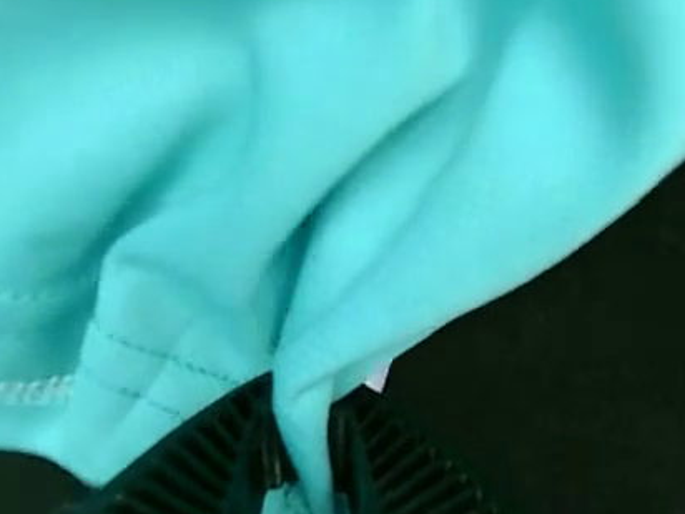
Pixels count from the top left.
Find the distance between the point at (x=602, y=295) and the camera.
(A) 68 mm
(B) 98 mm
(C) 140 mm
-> C
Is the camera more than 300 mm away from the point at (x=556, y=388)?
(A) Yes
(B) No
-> B
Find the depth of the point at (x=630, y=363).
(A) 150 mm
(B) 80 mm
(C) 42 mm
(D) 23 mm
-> A
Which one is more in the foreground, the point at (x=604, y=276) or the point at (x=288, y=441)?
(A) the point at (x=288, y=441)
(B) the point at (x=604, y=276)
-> A
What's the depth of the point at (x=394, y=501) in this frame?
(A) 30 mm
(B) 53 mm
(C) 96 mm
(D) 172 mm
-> C
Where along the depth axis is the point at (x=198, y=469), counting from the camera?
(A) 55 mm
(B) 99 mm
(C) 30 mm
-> B
